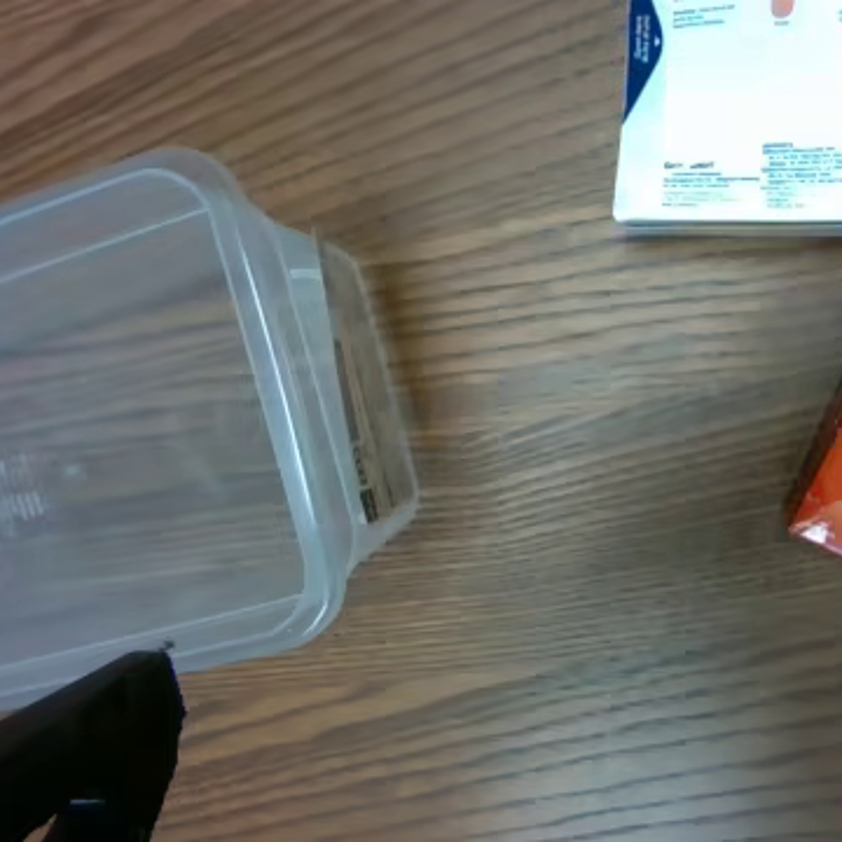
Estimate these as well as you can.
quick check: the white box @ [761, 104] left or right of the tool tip Right
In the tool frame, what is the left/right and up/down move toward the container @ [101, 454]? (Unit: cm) 18.2 cm to the left, then 7.5 cm down
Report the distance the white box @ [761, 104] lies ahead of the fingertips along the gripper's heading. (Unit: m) 0.165 m
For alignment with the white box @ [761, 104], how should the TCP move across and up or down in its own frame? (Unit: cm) 6.6 cm to the right, then 6.3 cm up
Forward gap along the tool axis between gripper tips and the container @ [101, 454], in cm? 21.0 cm
